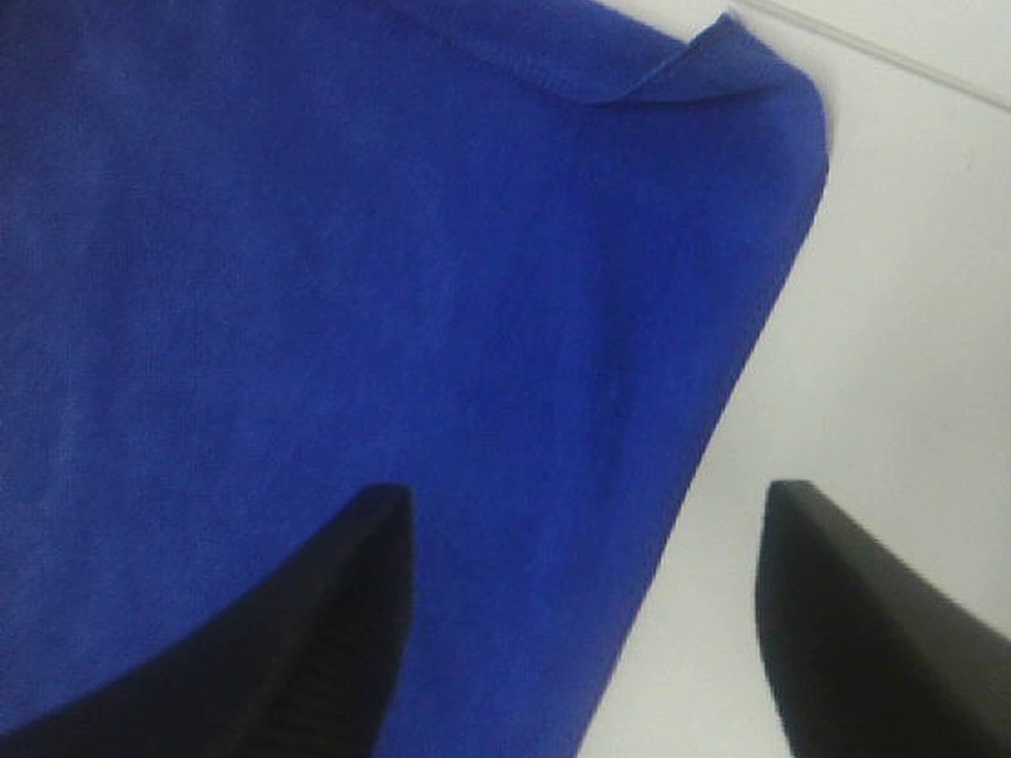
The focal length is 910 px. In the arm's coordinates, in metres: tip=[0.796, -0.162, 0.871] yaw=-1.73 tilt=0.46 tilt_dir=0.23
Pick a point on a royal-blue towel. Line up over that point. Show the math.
Royal-blue towel: pixel (370, 208)
Going straight down, the gripper lands at: (665, 451)
Offset right in the image ≈ -0.091 m
Offset up in the image ≈ 0.074 m
Image right, in the arm's axes = (cos(yaw), sin(yaw)) = (cos(-1.73), sin(-1.73)) = (-0.159, -0.987)
Image up, in the arm's axes = (-sin(yaw), cos(yaw)) = (0.987, -0.159)
Move = offset right × image right + offset up × image up = -0.091 × (-0.159, -0.987) + 0.074 × (0.987, -0.159) = (0.088, 0.078) m
Goal = tip + move = (0.796, -0.162) + (0.088, 0.078) = (0.884, -0.084) m
Distance to move = √(0.088² + 0.078²) = 0.118 m
Lined up before moving (within 0.02 m)? 0.118 ≥ 0.02, so no
